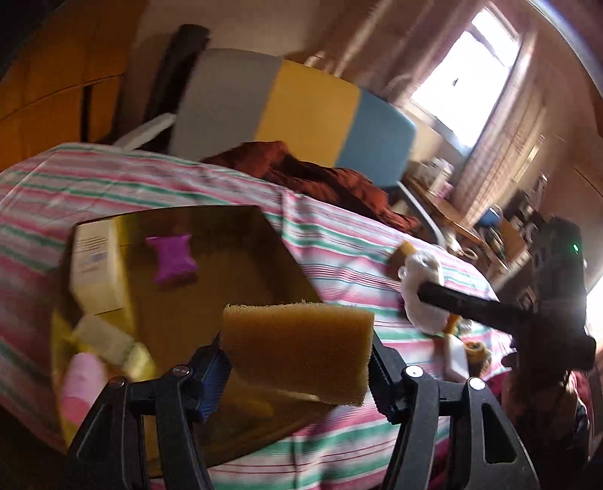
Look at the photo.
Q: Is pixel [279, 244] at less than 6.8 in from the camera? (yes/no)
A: no
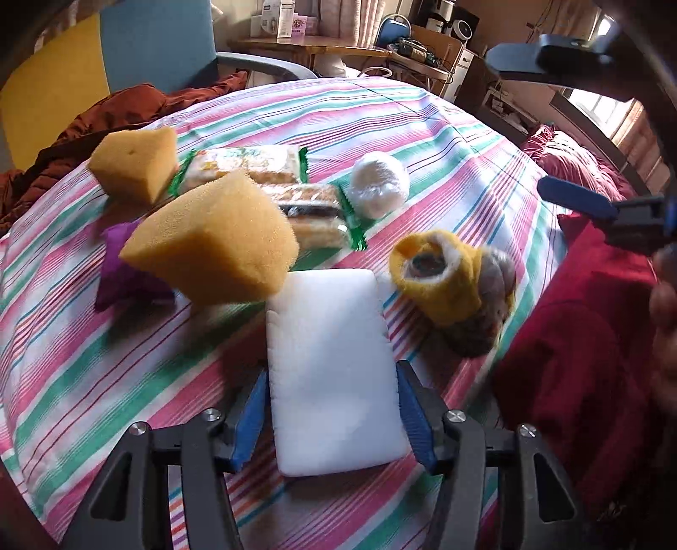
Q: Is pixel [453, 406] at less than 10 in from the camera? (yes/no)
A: yes
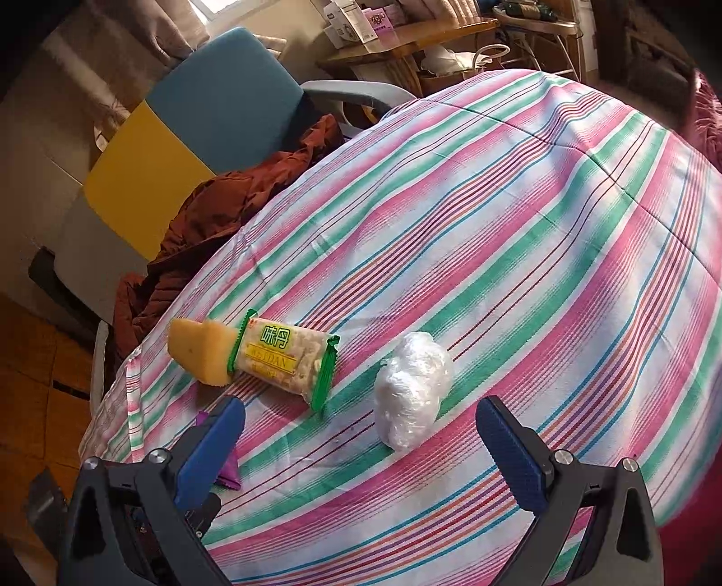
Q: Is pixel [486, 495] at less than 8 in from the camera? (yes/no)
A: yes
